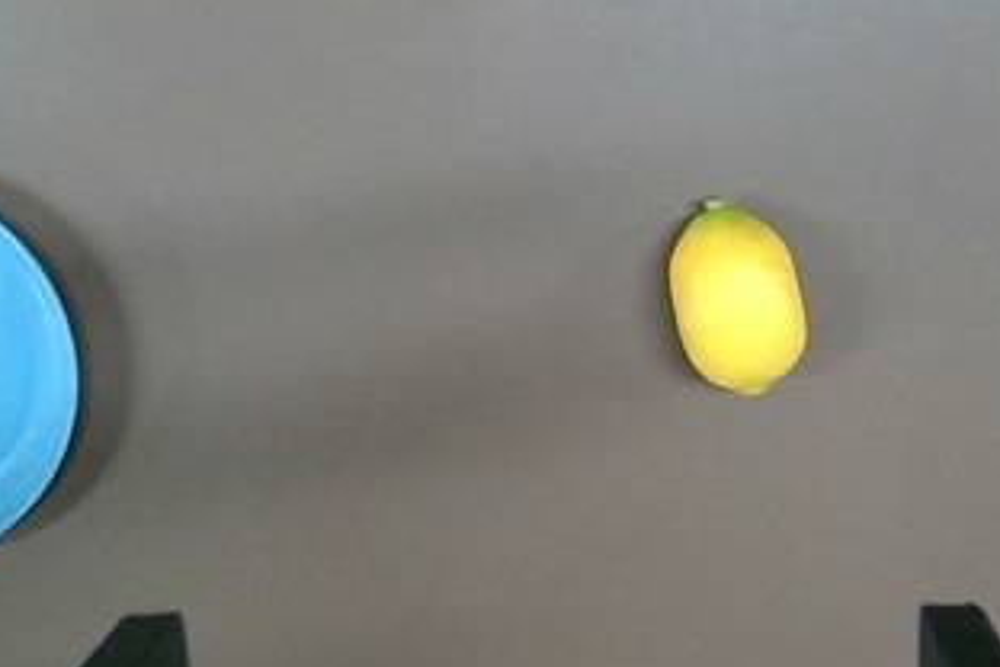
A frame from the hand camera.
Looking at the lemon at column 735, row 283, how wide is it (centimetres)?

5.7 cm

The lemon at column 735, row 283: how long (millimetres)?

91 mm

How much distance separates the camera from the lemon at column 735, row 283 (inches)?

21.5 in

